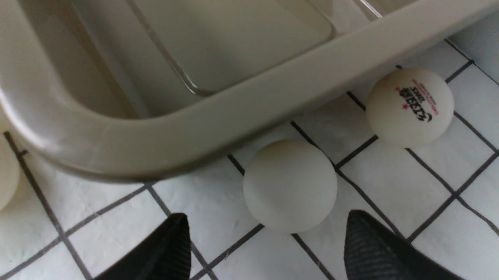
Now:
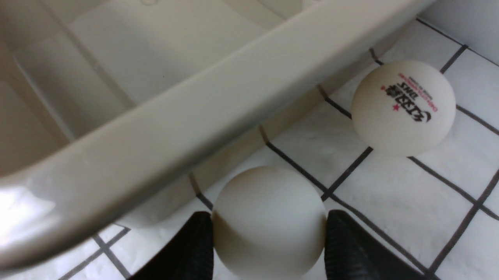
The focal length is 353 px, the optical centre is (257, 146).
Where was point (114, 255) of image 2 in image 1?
[156, 192]
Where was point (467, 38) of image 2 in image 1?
[475, 55]
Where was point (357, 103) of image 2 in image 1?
[372, 98]
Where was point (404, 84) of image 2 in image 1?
[415, 88]
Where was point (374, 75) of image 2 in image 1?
[391, 77]
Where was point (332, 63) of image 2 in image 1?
[372, 71]
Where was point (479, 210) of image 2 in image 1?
[455, 200]
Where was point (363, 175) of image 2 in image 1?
[367, 158]
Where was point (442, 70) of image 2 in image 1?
[447, 80]
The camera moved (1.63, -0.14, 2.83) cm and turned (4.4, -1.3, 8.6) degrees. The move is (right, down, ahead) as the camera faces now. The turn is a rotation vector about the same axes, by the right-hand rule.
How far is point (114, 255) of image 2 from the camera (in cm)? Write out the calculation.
Same point in image 1: (156, 192)
Lens distortion: small
Corrected for the turn = (156, 192) rotated by (-4.4, 1.3, -8.6) degrees = (173, 234)
Parallax in x = 173 - 114 = 59 px
Pixels from centre = 173 - 257 = -84 px
Depth = (focal length · move right - pixels from centre · move ahead) / parallax = (353 · 1.63 - (-84) · 2.83) / 59 = (575.39 - (-237.72)) / 59 = 813.11 / 59 = 13.8 cm
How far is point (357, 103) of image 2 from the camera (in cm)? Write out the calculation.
Same point in image 1: (372, 98)
Lens distortion: small
Corrected for the turn = (372, 98) rotated by (-4.4, 1.3, -8.6) degrees = (373, 108)
Parallax in x = 373 - 357 = 16 px
Pixels from centre = 373 - 257 = 116 px
Depth = (focal length · move right - pixels from centre · move ahead) / parallax = (353 · 1.63 - 116 · 2.83) / 16 = (575.39 - 328.28) / 16 = 247.11 / 16 = 15.4 cm
